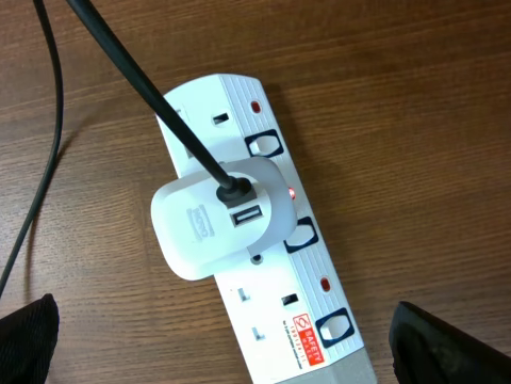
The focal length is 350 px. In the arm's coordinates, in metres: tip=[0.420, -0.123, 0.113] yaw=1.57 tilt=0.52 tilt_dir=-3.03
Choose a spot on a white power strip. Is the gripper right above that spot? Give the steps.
White power strip: at (276, 300)
Going straight down, the gripper lands at: (236, 269)
Gap right in the image ≈ 0.022 m
Gap up in the image ≈ -0.016 m
Image right, in the arm's axes = (cos(yaw), sin(yaw)) = (cos(1.57), sin(1.57)) = (0.001, 1.000)
Image up, in the arm's axes = (-sin(yaw), cos(yaw)) = (-1.000, 0.001)
Move = gap right × image right + gap up × image up = 0.022 × (0.001, 1.000) + (-0.016) × (-1.000, 0.001) = (0.016, 0.022) m
Target = tip + move = (0.420, -0.123) + (0.016, 0.022) = (0.436, -0.101) m
Distance to move = √(0.016² + 0.022²) = 0.027 m
Lined up (within 0.02 m)? 0.027 ≥ 0.02, so no
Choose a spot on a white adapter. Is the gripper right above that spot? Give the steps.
White adapter: at (207, 224)
Going straight down, the gripper lands at: (236, 269)
Gap right in the image ≈ -0.012 m
Gap up in the image ≈ 0.025 m
Image right, in the arm's axes = (cos(yaw), sin(yaw)) = (cos(1.57), sin(1.57)) = (0.001, 1.000)
Image up, in the arm's axes = (-sin(yaw), cos(yaw)) = (-1.000, 0.001)
Move = gap right × image right + gap up × image up = -0.012 × (0.001, 1.000) + 0.025 × (-1.000, 0.001) = (-0.025, -0.012) m
Target = tip + move = (0.420, -0.123) + (-0.025, -0.012) = (0.395, -0.135) m
Distance to move = √((-0.025)² + (-0.012)²) = 0.028 m
Lined up (within 0.02 m)? 0.028 ≥ 0.02, so no
